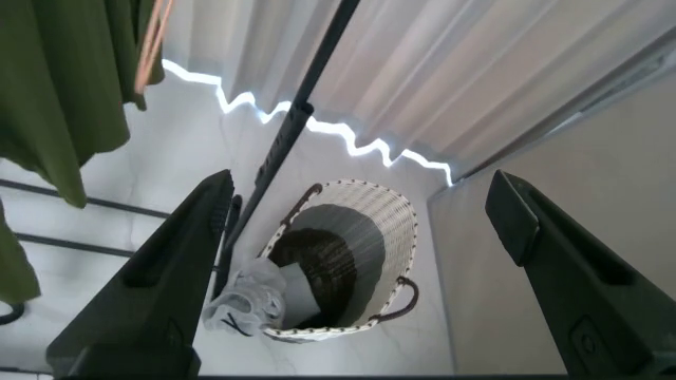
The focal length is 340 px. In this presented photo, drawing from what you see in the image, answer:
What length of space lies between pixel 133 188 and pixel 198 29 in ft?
2.06

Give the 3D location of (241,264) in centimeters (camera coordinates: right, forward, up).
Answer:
(-30.9, 112.5, -24.4)

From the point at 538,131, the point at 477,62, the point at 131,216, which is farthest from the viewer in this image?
the point at 538,131

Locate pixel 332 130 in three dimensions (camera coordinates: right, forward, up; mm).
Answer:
(-12, 1576, 279)

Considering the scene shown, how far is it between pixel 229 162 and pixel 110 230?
450 millimetres

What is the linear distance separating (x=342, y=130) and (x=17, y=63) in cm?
127.5

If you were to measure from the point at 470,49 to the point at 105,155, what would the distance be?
1294 mm

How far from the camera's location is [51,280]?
899mm

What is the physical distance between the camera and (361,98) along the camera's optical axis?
4.917ft

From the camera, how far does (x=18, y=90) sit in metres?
0.43

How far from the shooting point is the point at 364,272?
107.6 cm

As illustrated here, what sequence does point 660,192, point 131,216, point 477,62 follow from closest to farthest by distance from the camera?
point 660,192
point 131,216
point 477,62

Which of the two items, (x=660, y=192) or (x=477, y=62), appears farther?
(x=477, y=62)

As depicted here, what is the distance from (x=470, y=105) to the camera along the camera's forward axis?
1450 millimetres

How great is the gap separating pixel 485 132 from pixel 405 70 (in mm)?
550

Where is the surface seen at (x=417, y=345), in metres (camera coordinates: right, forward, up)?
(0.311, 1.267, -0.581)

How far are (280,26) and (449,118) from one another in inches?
33.01

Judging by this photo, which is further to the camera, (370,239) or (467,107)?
(467,107)

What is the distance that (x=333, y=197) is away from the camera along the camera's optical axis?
0.95 m

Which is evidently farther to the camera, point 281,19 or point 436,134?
point 436,134

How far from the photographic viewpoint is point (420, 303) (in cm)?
135.9

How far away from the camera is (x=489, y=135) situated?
61.93 inches

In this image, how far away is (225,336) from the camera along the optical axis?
3.318 feet
